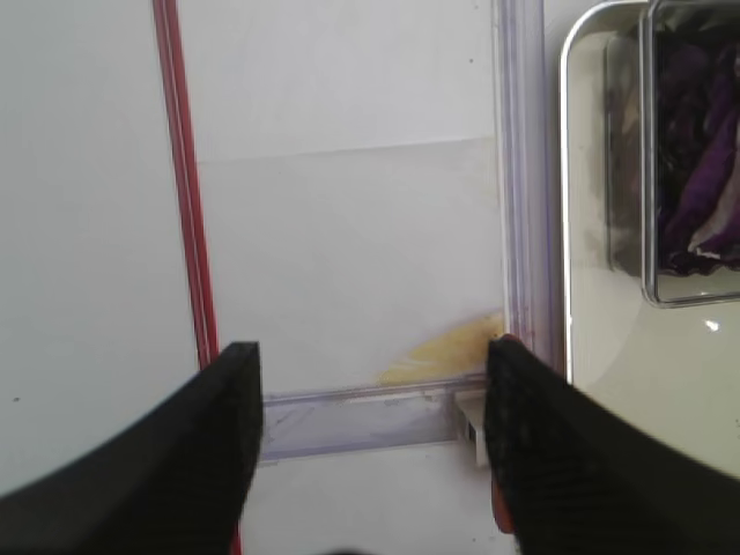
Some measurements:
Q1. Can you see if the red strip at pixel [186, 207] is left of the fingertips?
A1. yes

